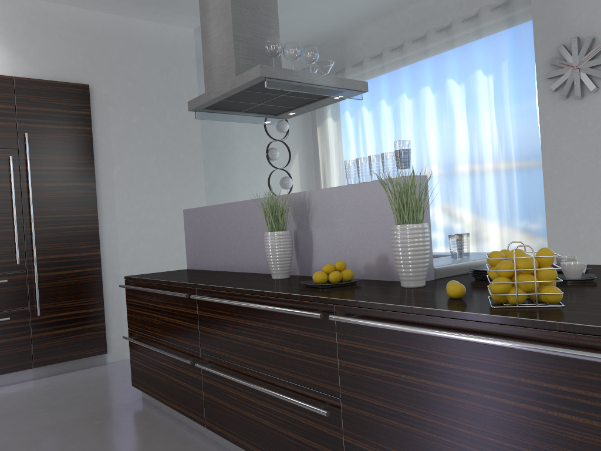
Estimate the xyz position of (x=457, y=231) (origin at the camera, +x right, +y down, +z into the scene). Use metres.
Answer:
(1.66, 0.06, 5.49)

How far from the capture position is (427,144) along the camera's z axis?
18.9 feet

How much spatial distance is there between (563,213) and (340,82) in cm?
241

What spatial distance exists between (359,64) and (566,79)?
268 cm

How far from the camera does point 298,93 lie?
361 centimetres

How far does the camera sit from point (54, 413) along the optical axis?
11.2 feet

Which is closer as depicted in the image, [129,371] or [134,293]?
[134,293]

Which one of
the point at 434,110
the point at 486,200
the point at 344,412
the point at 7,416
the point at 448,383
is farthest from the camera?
the point at 434,110

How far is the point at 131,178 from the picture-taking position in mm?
4885

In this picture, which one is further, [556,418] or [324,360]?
[324,360]

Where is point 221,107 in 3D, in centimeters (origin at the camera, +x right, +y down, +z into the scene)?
(-59, -88, 387)

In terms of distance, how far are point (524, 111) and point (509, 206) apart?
889 millimetres

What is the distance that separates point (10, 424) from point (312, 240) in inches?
90.1

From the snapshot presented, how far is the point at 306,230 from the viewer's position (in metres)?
2.74

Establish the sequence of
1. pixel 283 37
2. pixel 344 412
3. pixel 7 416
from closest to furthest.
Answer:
pixel 344 412 < pixel 7 416 < pixel 283 37

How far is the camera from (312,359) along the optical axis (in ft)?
6.54

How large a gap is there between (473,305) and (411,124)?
4.57m

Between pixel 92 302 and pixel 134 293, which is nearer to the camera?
pixel 134 293

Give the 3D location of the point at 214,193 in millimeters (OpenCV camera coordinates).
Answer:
(-1056, -393, 6390)

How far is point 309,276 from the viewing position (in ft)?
8.96

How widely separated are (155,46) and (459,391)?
4.64 metres

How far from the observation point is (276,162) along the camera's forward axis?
6.98 metres

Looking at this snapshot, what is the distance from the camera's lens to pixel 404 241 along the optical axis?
1.99 m
